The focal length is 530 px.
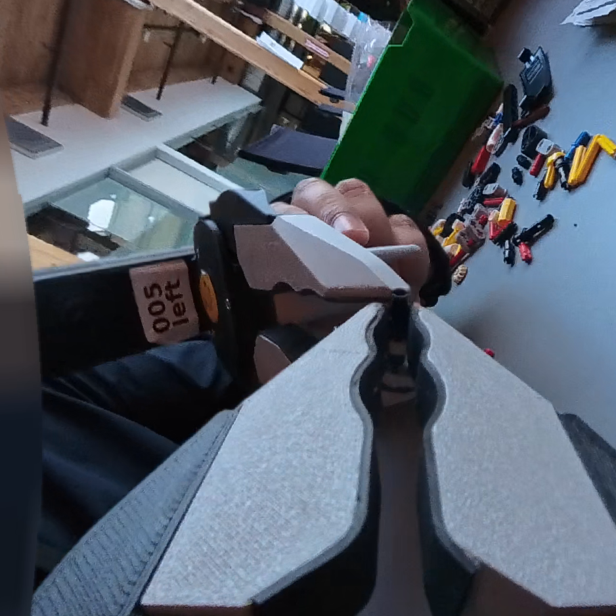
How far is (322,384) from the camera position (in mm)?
103

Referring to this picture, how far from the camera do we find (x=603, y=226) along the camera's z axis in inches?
7.89

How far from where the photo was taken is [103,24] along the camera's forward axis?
5206mm

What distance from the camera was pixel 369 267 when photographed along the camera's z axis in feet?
0.511

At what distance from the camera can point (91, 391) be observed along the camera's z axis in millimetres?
460

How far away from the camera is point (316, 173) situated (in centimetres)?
137.4

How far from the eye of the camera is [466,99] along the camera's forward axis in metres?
0.473
